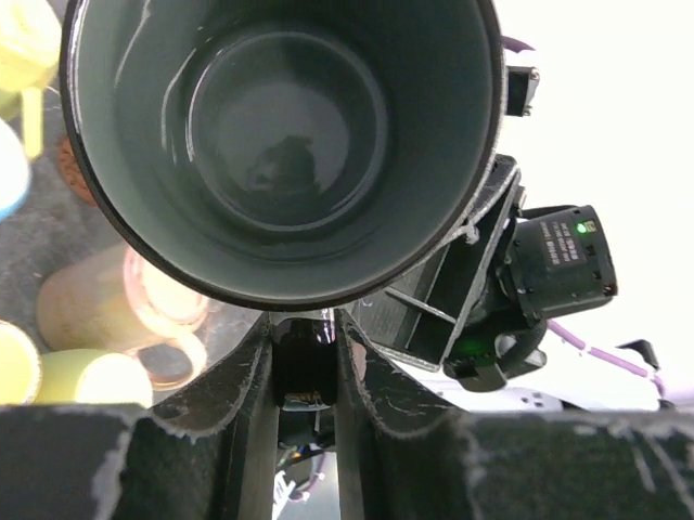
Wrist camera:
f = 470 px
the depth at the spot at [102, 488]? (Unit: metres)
0.029 metres
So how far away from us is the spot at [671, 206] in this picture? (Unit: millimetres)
672 millimetres
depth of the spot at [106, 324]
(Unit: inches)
12.8 inches
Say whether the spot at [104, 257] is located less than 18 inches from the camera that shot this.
yes
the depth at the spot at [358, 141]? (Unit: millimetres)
139 millimetres
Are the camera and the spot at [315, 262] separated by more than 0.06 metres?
yes
